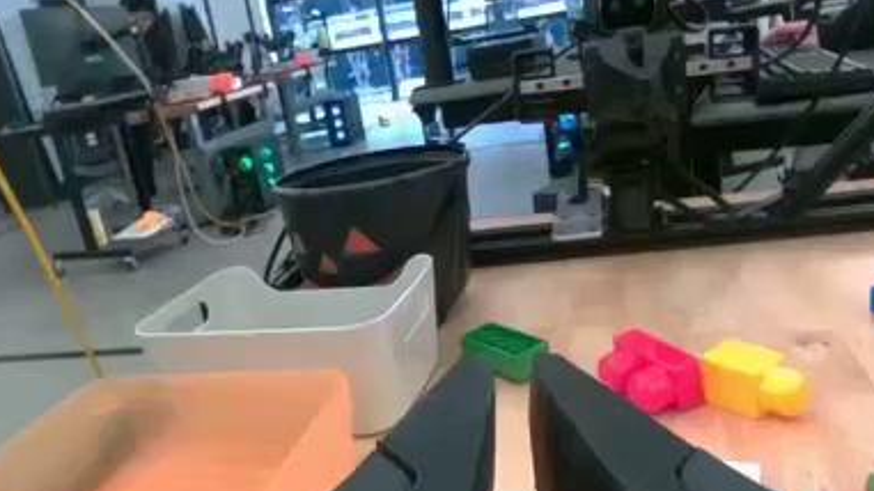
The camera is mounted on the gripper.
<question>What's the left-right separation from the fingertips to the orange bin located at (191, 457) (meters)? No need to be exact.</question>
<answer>Looks like 0.17m left.</answer>
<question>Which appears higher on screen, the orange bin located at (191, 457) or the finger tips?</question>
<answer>The finger tips are higher in the photo.</answer>
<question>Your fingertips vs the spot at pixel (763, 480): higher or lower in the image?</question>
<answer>In the image, the fingertips appear higher than the spot at pixel (763, 480).</answer>
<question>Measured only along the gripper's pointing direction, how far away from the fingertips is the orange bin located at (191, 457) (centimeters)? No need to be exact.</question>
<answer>31cm from the fingertips.</answer>
